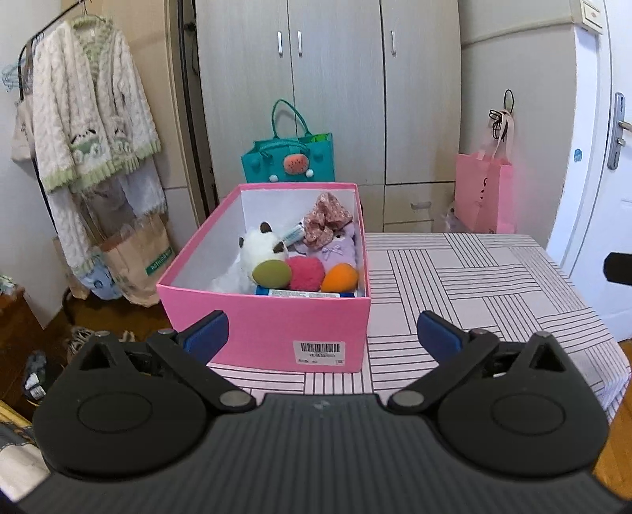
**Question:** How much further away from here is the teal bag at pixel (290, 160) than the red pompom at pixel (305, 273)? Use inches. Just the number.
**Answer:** 20.3

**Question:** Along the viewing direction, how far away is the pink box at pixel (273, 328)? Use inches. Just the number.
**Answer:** 10.4

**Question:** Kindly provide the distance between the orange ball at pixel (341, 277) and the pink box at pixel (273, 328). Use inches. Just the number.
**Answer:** 5.9

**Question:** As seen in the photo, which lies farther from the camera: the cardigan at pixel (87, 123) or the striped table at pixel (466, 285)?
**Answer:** cardigan

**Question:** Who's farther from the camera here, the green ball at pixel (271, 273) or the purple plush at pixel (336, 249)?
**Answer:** purple plush

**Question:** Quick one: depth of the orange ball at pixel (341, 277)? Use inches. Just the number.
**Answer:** 15.4

